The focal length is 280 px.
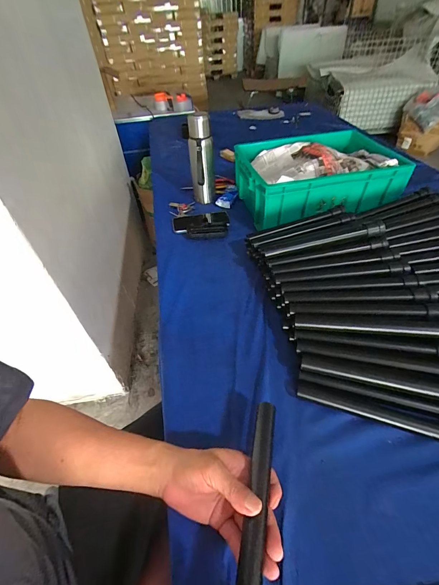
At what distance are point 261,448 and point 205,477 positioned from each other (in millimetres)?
75

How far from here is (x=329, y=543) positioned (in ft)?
1.052

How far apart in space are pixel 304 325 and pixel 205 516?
29.8 centimetres

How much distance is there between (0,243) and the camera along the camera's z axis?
23.37 inches

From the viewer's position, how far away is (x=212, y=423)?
1.375 feet

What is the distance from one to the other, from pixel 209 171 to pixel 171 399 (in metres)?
0.673

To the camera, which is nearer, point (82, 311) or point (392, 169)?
point (392, 169)

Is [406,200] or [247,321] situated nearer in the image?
[247,321]

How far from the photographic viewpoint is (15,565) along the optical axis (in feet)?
0.765

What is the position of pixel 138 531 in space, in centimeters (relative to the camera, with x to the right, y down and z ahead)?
(-11.8, 34.5, 40.2)

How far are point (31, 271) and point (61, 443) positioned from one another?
0.464 meters

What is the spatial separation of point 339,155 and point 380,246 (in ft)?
1.110

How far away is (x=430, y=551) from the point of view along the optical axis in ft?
1.018

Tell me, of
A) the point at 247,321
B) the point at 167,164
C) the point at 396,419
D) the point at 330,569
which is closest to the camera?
the point at 330,569

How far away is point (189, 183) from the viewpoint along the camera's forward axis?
3.215ft

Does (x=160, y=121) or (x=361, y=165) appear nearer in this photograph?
(x=361, y=165)

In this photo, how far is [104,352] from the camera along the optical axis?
974 millimetres

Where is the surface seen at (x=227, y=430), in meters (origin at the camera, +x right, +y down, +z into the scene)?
(0.012, 0.202, 0.409)

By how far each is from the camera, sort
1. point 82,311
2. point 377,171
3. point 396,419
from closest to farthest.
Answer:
point 396,419
point 377,171
point 82,311

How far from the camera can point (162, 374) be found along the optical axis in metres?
0.487

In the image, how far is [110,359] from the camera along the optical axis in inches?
40.48

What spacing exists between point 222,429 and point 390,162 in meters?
0.727

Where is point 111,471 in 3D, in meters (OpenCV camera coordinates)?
(-0.133, 0.221, 0.343)
